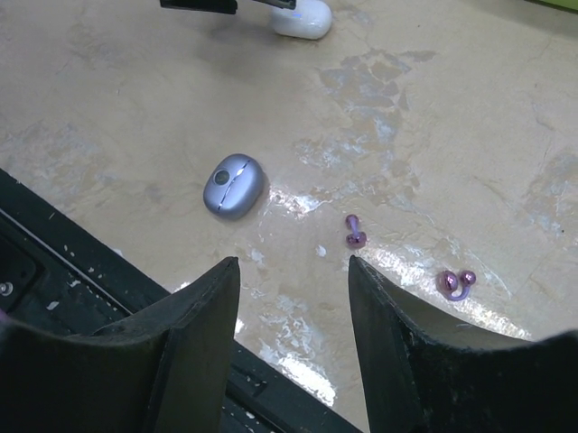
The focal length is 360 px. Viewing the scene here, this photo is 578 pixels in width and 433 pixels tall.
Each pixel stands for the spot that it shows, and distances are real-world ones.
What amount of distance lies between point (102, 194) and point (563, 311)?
439 millimetres

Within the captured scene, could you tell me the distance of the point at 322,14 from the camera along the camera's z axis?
35.8 centimetres

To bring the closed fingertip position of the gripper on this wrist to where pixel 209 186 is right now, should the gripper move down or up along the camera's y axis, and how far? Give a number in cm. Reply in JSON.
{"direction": "up", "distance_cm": 5.1}

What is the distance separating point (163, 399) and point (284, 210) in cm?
27.6

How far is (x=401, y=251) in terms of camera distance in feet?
1.021

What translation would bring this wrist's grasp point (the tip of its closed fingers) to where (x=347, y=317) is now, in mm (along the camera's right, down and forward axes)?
(45, 65, 155)

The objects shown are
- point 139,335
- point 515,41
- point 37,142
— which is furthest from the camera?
point 37,142

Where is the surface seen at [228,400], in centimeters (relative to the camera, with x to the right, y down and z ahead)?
(-5.8, 15.3, 30.0)

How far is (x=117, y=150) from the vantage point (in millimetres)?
382

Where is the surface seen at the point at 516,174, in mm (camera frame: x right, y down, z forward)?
(195, -42, 312)

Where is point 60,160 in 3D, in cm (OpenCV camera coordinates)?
(-26.2, -6.9, 39.0)

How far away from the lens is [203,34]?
0.403 meters

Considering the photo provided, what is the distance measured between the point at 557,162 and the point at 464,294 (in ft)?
0.478

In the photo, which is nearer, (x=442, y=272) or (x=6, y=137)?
(x=442, y=272)

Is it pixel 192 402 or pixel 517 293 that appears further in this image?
pixel 517 293

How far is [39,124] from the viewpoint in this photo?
0.407 m

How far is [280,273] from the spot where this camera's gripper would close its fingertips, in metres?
0.176

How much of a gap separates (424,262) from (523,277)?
79 mm

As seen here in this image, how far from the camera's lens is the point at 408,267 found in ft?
1.007

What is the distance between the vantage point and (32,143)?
0.401 m

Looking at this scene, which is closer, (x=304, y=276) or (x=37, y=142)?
(x=304, y=276)

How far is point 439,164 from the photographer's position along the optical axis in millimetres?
325

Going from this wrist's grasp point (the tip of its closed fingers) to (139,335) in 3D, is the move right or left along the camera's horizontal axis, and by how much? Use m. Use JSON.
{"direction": "left", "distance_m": 0.030}

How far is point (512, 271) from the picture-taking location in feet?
0.962

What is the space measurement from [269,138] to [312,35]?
11.9cm

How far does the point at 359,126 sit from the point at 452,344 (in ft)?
1.010

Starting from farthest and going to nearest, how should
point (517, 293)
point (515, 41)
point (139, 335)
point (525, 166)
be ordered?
point (515, 41) → point (525, 166) → point (517, 293) → point (139, 335)
